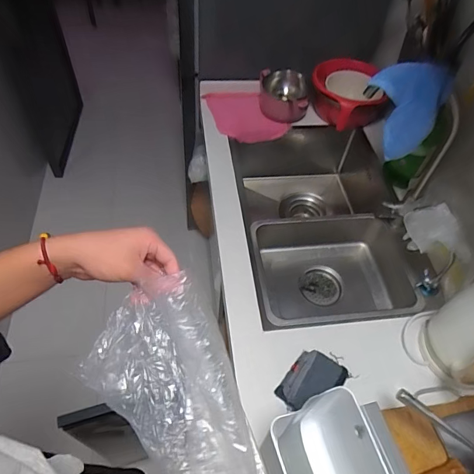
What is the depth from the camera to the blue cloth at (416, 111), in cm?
80.8
